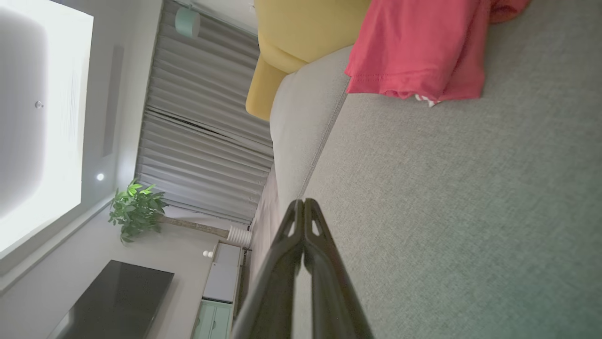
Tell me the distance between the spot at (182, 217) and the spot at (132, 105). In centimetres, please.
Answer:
176.5
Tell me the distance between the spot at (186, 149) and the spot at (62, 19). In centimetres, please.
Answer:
196.3
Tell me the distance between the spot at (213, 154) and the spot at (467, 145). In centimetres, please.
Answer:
388.5
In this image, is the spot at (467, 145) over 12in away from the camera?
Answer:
No.
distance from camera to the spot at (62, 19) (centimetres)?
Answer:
186.0
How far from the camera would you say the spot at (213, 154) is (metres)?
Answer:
3.695
